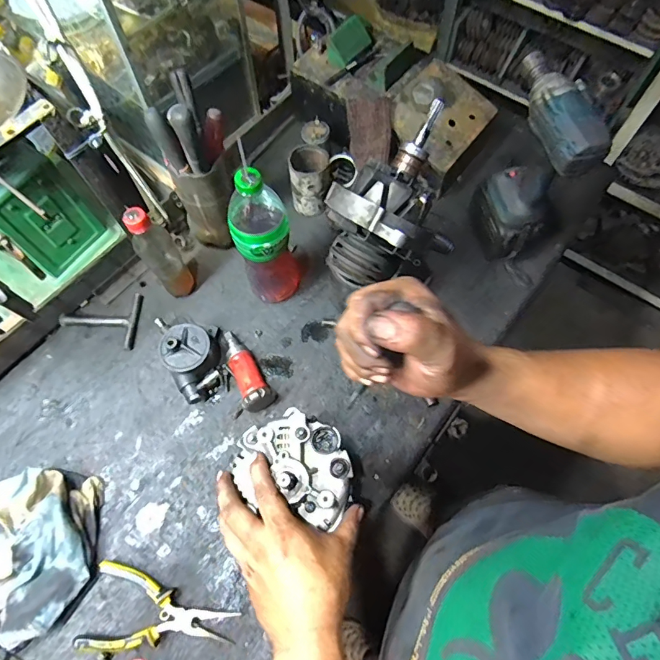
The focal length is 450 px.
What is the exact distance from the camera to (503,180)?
69.0cm

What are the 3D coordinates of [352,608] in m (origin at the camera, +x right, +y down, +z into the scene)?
(0.063, 0.790, 1.273)

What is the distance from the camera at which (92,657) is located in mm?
567

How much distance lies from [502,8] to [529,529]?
1.631 meters

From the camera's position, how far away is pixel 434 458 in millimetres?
1508

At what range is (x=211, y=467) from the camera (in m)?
0.656

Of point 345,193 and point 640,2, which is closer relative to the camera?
point 345,193

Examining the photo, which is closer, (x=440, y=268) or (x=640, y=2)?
(x=440, y=268)

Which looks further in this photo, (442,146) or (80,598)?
(442,146)

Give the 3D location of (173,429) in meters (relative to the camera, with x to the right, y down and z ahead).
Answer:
(-0.238, 0.151, 0.680)

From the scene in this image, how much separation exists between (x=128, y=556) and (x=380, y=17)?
179.6 cm

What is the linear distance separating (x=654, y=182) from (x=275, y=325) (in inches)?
47.04

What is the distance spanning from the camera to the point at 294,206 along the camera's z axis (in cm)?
81.4

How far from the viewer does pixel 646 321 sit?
1.607 metres

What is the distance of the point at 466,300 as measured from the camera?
749 millimetres

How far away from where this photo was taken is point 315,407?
0.692 m

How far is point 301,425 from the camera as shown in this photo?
493mm

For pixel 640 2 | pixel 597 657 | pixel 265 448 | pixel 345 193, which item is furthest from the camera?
pixel 640 2

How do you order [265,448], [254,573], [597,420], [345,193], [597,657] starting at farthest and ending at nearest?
1. [345,193]
2. [265,448]
3. [254,573]
4. [597,420]
5. [597,657]

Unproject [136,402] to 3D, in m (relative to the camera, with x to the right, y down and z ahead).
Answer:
(-0.299, 0.113, 0.693)

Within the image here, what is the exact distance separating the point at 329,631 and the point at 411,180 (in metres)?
0.494

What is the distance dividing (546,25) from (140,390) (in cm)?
157.6

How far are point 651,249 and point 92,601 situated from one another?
173.6 cm
